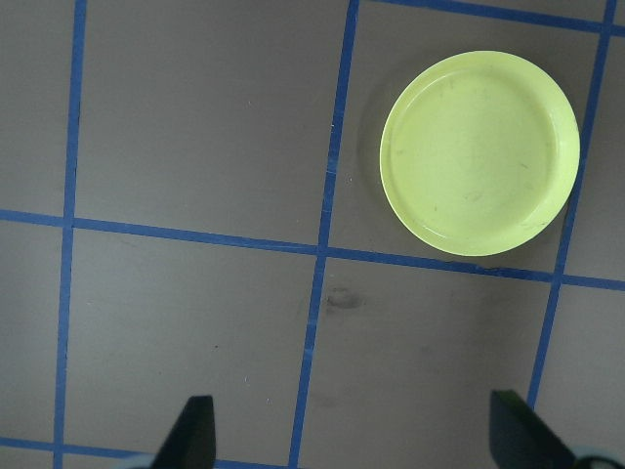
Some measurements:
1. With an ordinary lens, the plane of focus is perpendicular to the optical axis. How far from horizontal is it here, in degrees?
9 deg.
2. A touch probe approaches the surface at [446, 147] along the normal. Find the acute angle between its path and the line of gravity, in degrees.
0 deg.
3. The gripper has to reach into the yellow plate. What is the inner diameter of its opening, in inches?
7.0 inches.
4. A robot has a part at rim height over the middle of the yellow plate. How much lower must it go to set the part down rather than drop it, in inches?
0.5 inches.
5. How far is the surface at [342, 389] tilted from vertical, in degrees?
90 deg.
